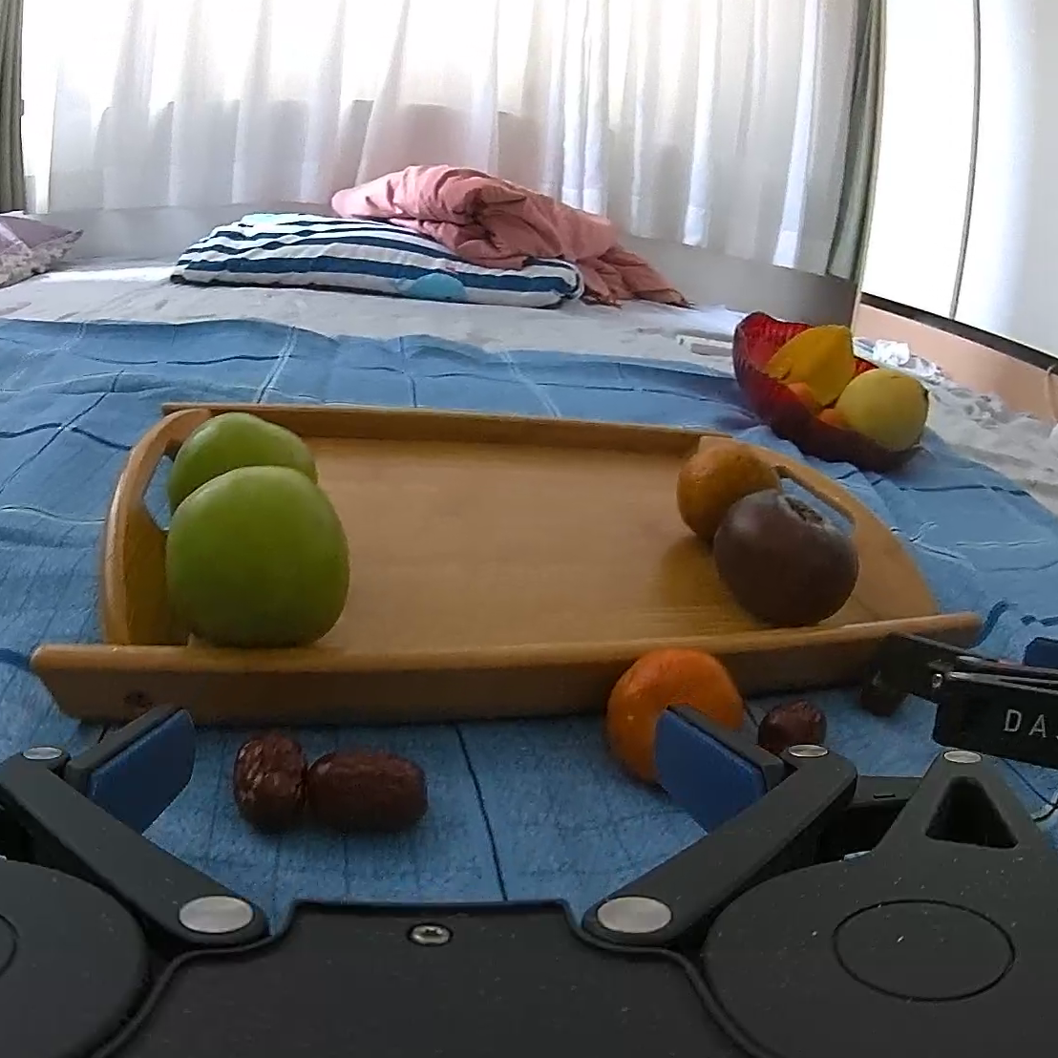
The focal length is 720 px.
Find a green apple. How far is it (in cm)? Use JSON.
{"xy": [254, 543], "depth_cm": 19.6}
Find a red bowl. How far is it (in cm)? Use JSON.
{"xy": [758, 337], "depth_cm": 63.3}
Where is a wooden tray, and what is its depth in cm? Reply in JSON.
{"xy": [525, 557], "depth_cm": 31.0}
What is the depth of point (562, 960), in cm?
5.5
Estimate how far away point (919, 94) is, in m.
1.171
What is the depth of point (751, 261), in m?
1.693
